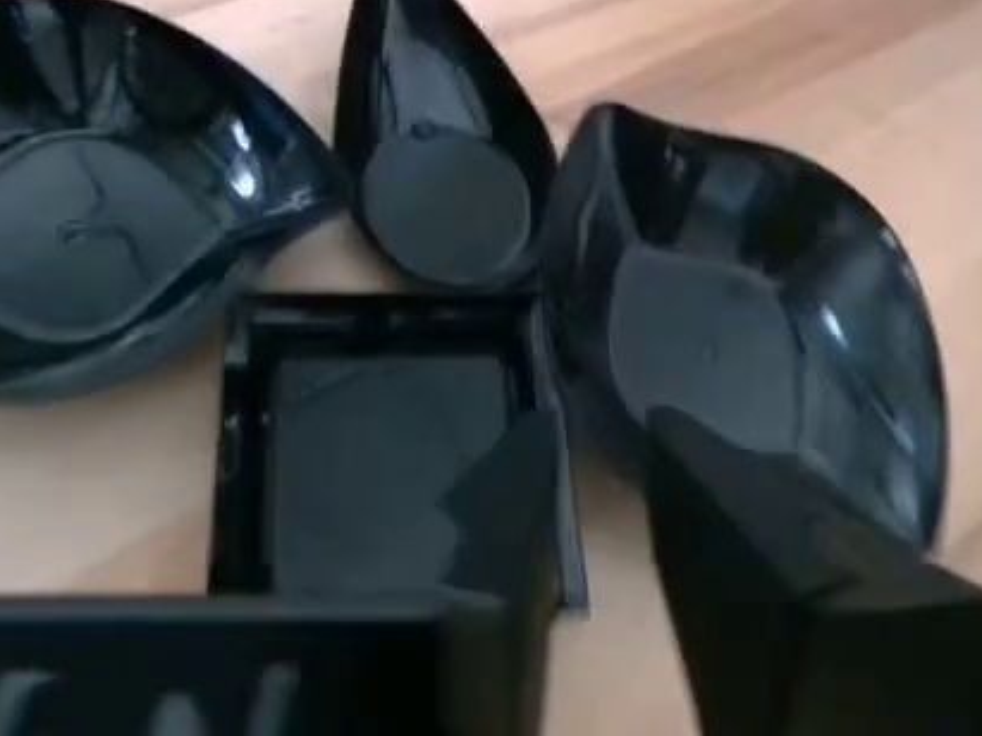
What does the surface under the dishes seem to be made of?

It looks like light-coloured wood.

How far does the teardrop at column 436, row 139 sit from the gripper fingertips?

Around 10.0 cm

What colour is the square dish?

Black

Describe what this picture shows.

A dark gripper reaches over a square dish and three curved, pointed dishes, all shiny and black, on a light wood-look surface.

